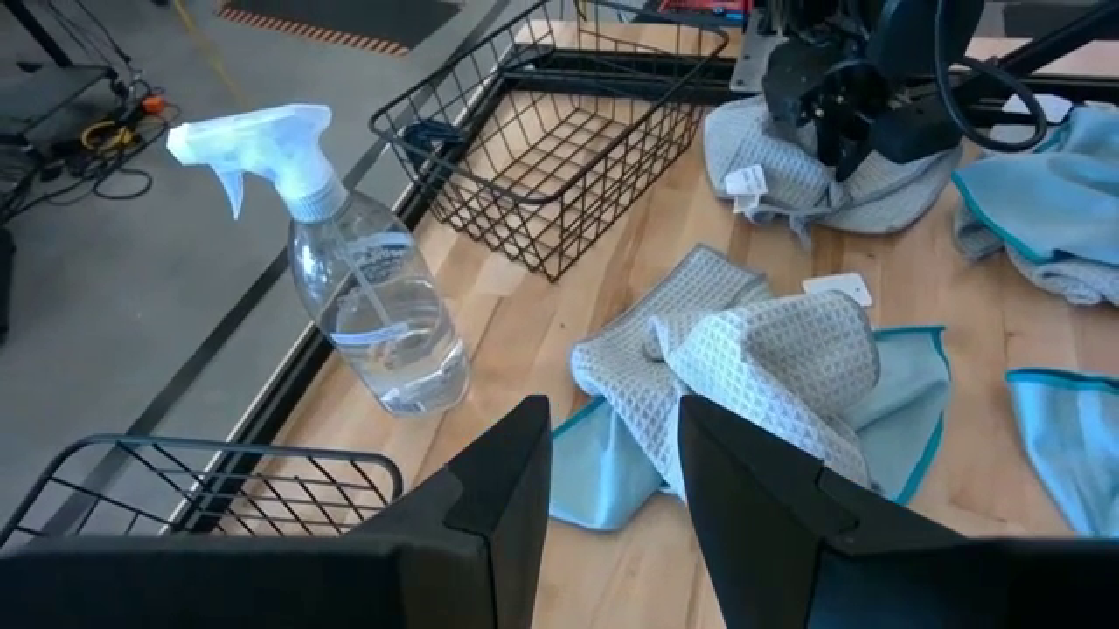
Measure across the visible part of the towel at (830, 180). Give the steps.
Real size ≈ 21.3 cm
Edge pixels: (705, 148), (928, 206)
Size in pixels = √((928 − 705)² + (206 − 148)²) = 230 px
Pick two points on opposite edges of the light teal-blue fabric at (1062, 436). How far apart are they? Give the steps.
Real size ≈ 9.4 cm
Edge pixels: (1062, 371), (1062, 512)
Size in pixels = 512 − 371 = 141 px
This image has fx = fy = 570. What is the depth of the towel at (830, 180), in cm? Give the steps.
Distance = focal length × real size ÷ size in pixels = 570 × 21.3 ÷ 230 = 52.8 cm
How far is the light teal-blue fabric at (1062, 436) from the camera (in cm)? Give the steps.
Distance = focal length × real size ÷ size in pixels = 570 × 9.4 ÷ 141 = 38.0 cm
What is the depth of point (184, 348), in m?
1.675
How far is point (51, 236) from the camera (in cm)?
207.4
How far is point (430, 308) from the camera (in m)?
0.411
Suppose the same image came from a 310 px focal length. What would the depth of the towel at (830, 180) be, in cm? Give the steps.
Distance = focal length × real size ÷ size in pixels = 310 × 21.3 ÷ 230 = 28.7 cm
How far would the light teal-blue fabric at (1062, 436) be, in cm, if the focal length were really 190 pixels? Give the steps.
Distance = focal length × real size ÷ size in pixels = 190 × 9.4 ÷ 141 = 12.7 cm
